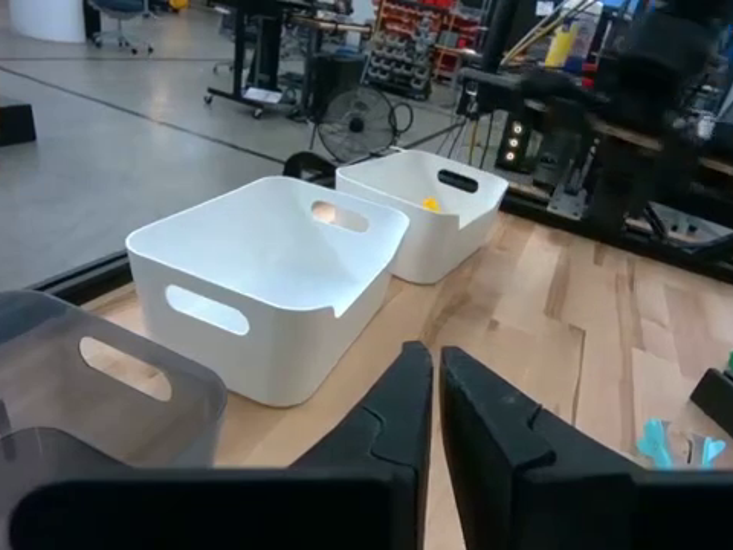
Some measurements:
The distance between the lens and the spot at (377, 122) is 135.4 inches.
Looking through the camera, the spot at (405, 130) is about 132.4 inches away.
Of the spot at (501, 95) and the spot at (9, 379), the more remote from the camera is the spot at (501, 95).
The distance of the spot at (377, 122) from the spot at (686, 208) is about 109.7 inches.
